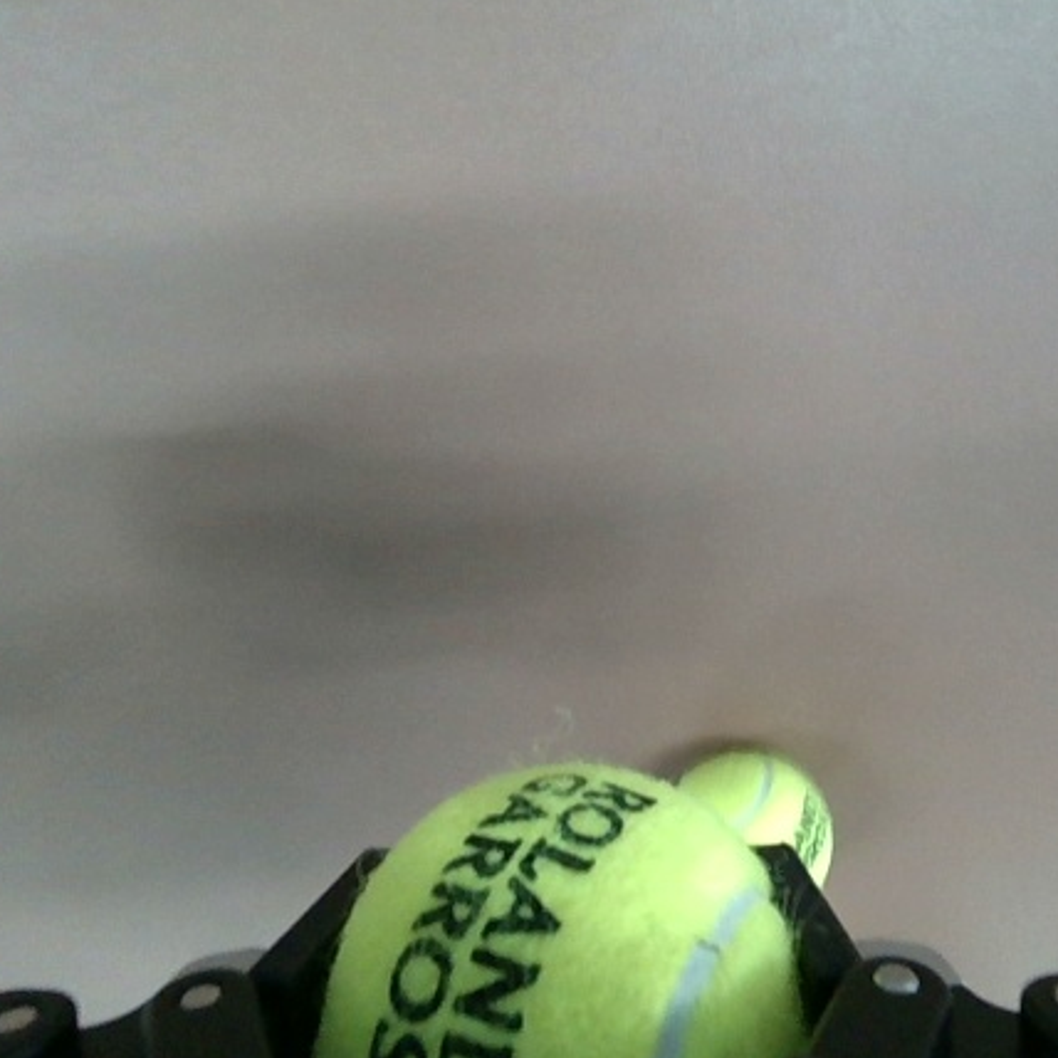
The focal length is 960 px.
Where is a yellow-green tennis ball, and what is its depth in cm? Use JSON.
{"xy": [567, 947], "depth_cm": 10.0}
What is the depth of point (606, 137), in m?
0.312
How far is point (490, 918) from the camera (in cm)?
10.4
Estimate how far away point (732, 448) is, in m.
0.353
